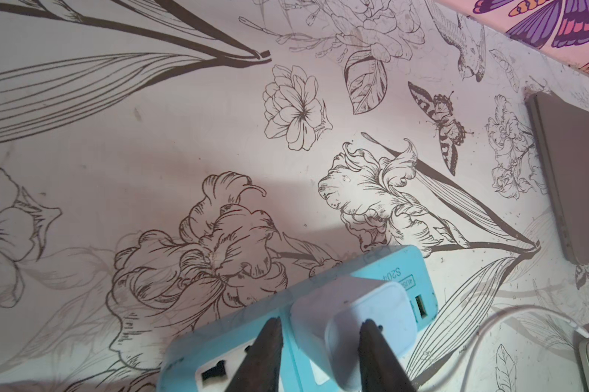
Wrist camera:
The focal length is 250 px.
Prompt: My fingers vs the blue power strip: how far apart, left to right?
Response: Probably 4.7 centimetres right.

Prompt: Give the along-axis distance from the fingertip plane to the blue power strip.
Response: The blue power strip is 6.3 centimetres ahead.

